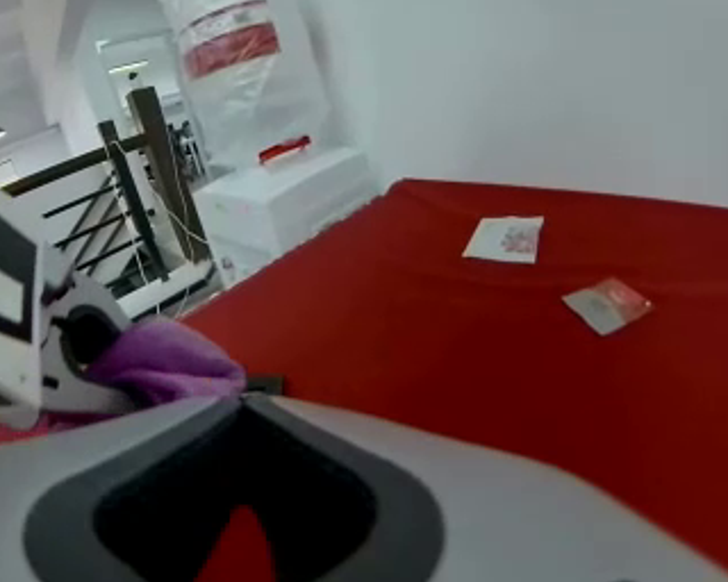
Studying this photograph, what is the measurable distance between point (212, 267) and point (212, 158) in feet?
5.758

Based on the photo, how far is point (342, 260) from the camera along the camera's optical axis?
49.0cm

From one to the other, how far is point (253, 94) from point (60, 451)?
594 mm

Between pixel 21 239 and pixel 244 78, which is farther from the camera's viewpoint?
pixel 244 78

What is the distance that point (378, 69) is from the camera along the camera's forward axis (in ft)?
1.992

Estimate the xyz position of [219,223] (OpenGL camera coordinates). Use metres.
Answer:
(-0.295, 0.137, -0.661)

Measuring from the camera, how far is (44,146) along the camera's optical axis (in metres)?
2.979

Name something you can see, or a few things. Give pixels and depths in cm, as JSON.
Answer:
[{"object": "cloth", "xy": [169, 360], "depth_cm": 20.9}]

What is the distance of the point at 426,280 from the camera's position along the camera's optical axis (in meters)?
0.425

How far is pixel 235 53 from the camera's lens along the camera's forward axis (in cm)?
45.8

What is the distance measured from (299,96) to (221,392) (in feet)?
1.769

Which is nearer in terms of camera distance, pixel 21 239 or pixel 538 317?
pixel 21 239

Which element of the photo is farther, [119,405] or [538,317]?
[538,317]

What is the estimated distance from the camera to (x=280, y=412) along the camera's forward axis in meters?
0.097

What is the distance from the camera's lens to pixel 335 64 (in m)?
0.648

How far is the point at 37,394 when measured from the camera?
9.4 centimetres

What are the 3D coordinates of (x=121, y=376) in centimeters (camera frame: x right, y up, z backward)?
(-15.6, -6.5, -19.3)

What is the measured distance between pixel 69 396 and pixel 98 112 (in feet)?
13.014
